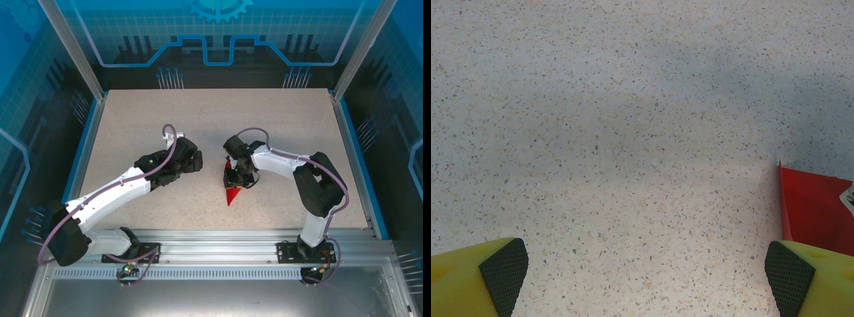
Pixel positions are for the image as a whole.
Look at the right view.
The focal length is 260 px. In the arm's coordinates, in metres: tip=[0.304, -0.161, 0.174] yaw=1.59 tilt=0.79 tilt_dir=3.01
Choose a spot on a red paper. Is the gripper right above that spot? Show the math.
Red paper: pixel (814, 208)
Where the gripper would land: (622, 243)
Offset right in the image ≈ 0.208 m
Offset up in the image ≈ 0.037 m
Image right, in the arm's axes = (cos(yaw), sin(yaw)) = (cos(1.59), sin(1.59)) = (-0.019, 1.000)
Image up, in the arm's axes = (-sin(yaw), cos(yaw)) = (-1.000, -0.019)
Move = offset right × image right + offset up × image up = 0.208 × (-0.019, 1.000) + 0.037 × (-1.000, -0.019) = (-0.041, 0.207) m
Target = tip + move = (0.304, -0.161) + (-0.041, 0.207) = (0.263, 0.046) m
Length of the move = √((-0.041)² + 0.207²) = 0.211 m
Lined up (within 0.02 m)? 0.211 ≥ 0.02, so no
